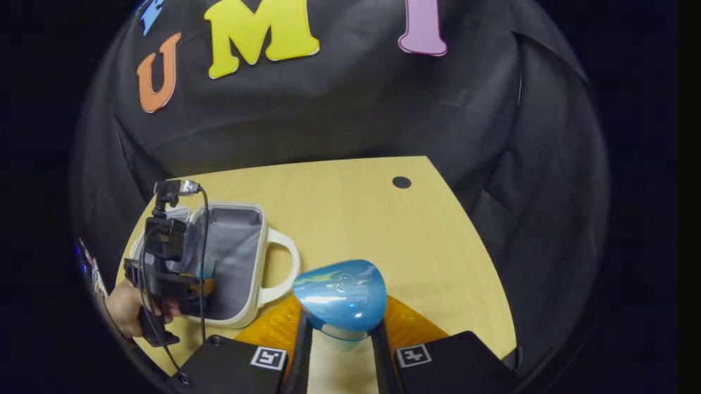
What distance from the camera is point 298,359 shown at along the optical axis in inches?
2.67

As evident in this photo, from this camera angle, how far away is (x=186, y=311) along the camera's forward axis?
26.1cm

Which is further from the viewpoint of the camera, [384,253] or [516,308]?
[516,308]

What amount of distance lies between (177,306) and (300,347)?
324 mm

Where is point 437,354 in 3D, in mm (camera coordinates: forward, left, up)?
(63, -34, -65)

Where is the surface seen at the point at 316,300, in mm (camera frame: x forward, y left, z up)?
(97, 15, -54)

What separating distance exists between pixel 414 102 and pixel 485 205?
2.297 ft

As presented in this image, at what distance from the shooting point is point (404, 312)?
0.343 ft

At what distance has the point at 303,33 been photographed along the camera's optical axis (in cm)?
47.6

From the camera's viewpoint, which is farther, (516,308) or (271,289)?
(516,308)

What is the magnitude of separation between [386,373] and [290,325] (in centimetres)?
5.4

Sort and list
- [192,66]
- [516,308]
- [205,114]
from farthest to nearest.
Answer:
[516,308], [205,114], [192,66]

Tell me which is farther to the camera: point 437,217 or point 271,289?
point 437,217

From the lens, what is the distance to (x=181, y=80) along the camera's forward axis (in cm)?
47.8

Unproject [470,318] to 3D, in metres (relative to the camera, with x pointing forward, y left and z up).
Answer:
(0.339, -0.236, -0.256)

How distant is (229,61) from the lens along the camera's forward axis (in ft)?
1.661

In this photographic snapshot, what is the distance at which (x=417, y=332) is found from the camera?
0.276 feet

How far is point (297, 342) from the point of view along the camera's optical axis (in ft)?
0.259

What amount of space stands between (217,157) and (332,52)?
1.793 ft

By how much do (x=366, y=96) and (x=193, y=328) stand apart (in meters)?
0.801

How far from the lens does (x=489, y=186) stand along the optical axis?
3.186 ft

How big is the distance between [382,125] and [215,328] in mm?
760

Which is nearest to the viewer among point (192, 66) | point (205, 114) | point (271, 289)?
point (271, 289)
